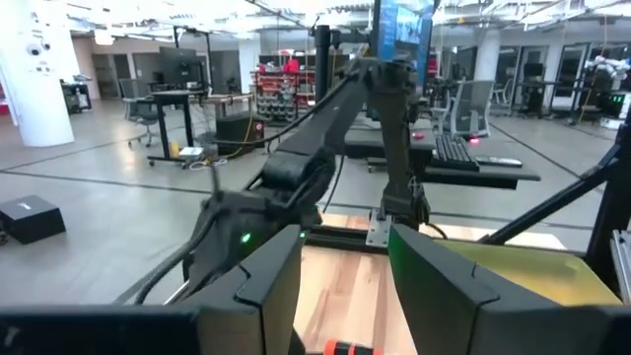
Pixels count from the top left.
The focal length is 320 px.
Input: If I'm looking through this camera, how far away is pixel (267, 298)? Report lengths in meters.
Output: Depth: 0.061 m.
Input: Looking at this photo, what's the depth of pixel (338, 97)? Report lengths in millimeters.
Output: It's 415 mm away.
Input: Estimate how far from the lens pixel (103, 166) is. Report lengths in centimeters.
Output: Roughly 418.5 cm.
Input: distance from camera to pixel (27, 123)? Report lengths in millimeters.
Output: That's 4463 mm.
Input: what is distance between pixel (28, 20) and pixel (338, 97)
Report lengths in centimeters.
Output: Just about 584.6 cm.
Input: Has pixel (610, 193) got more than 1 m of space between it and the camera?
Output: no
